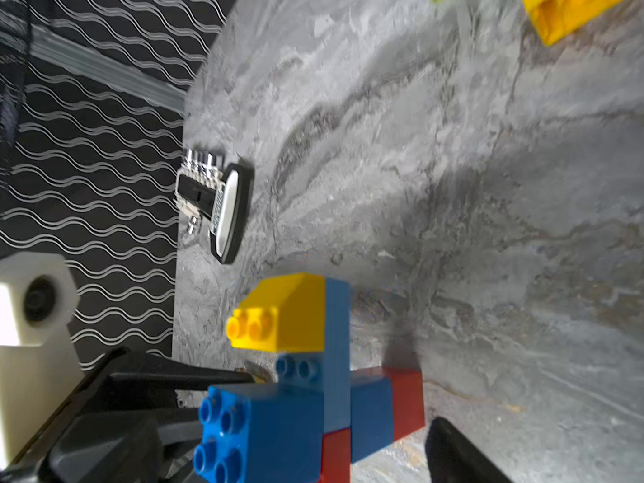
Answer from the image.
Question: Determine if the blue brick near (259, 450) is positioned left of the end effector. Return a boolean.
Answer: true

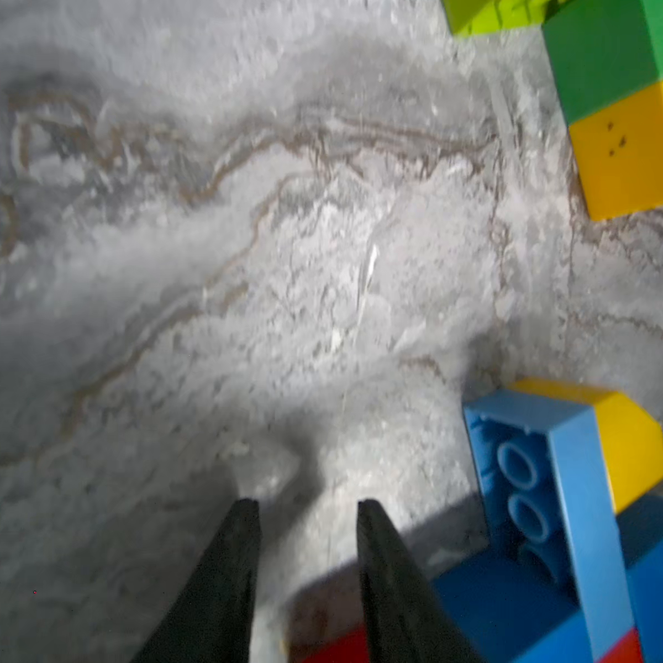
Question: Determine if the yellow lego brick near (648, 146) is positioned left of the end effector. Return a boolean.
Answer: false

